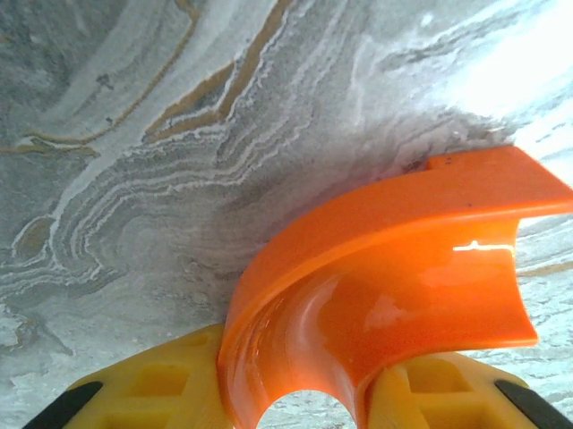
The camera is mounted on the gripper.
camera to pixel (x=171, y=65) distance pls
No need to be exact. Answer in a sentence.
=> From the viewpoint of this photo, pixel (x=171, y=65) is 6 centimetres away.
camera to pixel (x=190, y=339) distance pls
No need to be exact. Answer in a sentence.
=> From the viewpoint of this photo, pixel (x=190, y=339) is 8 centimetres away.
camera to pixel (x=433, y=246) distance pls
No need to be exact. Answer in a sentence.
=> From the viewpoint of this photo, pixel (x=433, y=246) is 7 centimetres away.
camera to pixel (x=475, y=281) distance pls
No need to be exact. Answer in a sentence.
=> From the viewpoint of this photo, pixel (x=475, y=281) is 7 centimetres away.
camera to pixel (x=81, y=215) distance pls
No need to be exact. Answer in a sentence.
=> From the viewpoint of this photo, pixel (x=81, y=215) is 7 centimetres away.
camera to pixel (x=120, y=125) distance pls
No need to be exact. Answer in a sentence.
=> From the viewpoint of this photo, pixel (x=120, y=125) is 6 centimetres away.
